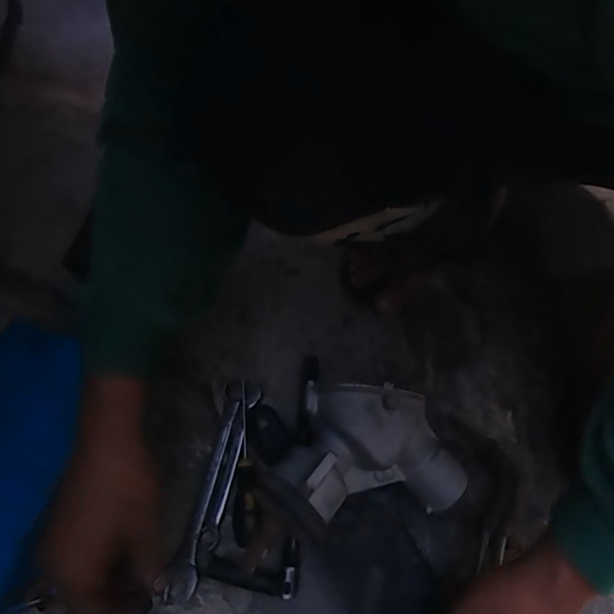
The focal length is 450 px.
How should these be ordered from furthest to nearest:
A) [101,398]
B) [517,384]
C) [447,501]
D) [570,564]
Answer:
[517,384]
[447,501]
[101,398]
[570,564]

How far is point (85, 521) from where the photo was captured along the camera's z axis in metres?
0.30

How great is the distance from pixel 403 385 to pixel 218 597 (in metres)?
0.27

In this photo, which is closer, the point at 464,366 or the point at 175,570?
the point at 175,570

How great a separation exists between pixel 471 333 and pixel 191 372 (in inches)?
12.98

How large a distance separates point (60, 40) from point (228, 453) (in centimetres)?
105.5

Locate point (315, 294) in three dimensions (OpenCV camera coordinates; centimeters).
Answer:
(1.1, -1.5, 56.3)

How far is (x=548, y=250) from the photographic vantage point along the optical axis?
1.841 feet

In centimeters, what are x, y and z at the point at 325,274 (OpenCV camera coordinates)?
(2.3, -4.1, 57.5)

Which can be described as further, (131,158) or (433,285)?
(433,285)

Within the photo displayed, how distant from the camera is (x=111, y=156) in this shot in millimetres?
330

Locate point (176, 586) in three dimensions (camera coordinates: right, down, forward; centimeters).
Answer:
(-11.9, 25.5, 41.5)

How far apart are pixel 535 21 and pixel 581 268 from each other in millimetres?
398

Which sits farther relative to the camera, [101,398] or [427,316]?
[427,316]

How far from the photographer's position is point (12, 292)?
0.57 meters

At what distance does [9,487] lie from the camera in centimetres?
38.6

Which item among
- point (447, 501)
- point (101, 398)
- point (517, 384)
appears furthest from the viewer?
point (517, 384)

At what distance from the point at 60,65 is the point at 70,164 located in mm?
224

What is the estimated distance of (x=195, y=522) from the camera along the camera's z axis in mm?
433

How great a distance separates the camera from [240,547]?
420mm

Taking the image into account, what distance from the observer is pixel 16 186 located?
845 mm

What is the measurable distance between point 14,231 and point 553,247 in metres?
0.81

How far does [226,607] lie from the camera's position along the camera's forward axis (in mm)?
411
